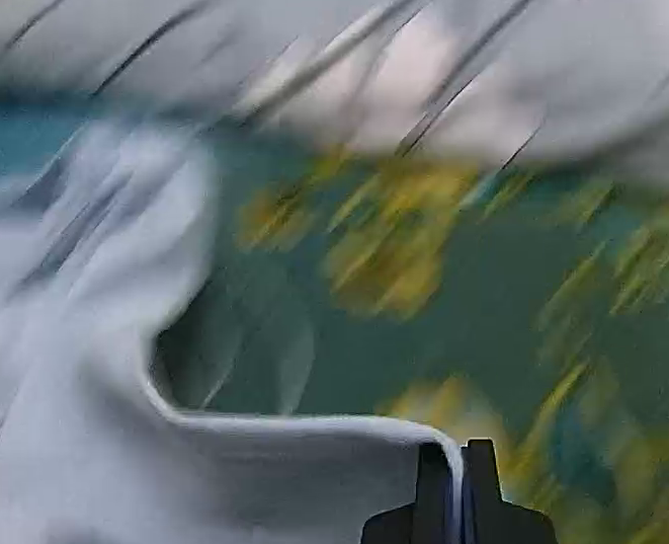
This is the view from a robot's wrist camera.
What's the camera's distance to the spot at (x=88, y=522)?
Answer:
approximately 20.8 cm
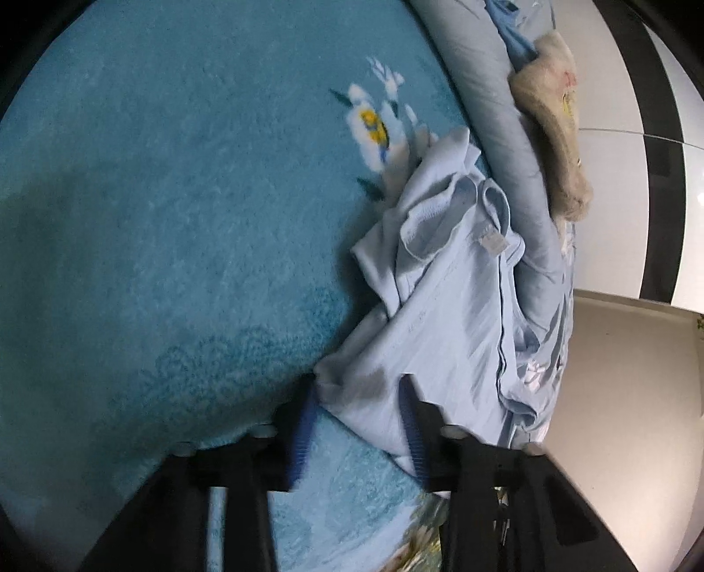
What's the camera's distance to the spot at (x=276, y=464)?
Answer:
approximately 6.3 cm
